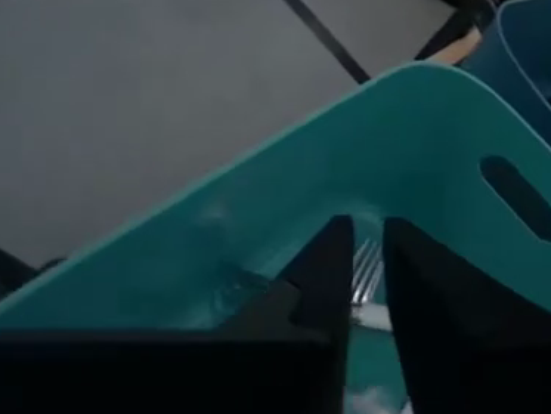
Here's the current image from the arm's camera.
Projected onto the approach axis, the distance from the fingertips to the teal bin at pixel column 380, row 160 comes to seventeen centimetres.
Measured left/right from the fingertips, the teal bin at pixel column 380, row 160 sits two centimetres to the right.
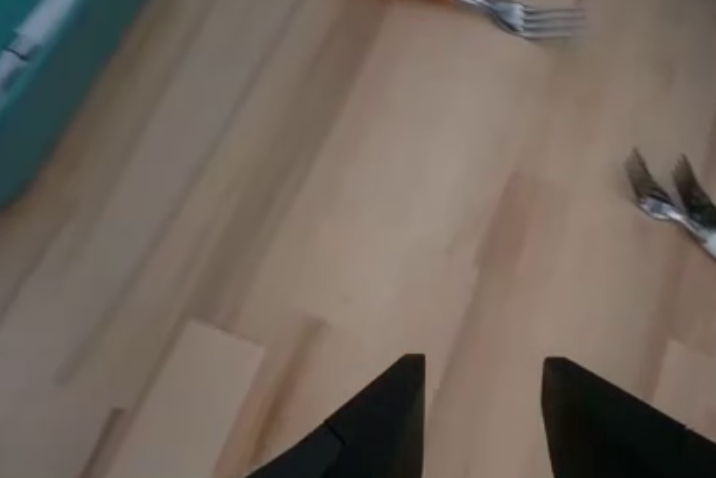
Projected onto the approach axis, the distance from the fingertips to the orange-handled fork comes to thirty-three centimetres.
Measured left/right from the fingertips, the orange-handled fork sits five centimetres to the right.
